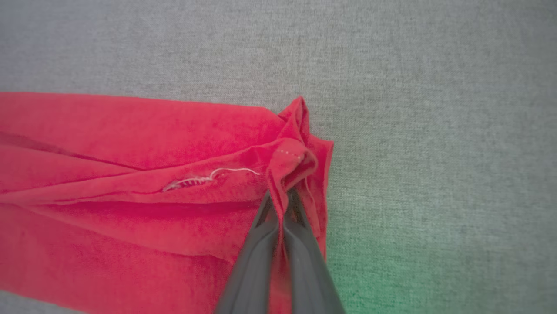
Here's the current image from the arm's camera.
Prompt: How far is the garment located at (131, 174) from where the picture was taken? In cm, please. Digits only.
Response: 11.2

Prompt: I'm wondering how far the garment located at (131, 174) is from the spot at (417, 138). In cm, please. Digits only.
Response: 15.1

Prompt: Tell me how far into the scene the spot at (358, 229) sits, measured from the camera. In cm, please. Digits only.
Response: 10.3

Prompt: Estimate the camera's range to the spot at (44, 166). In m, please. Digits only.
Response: 0.122

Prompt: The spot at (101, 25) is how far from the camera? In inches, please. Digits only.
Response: 6.3

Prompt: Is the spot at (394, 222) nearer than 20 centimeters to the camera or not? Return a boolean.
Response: true

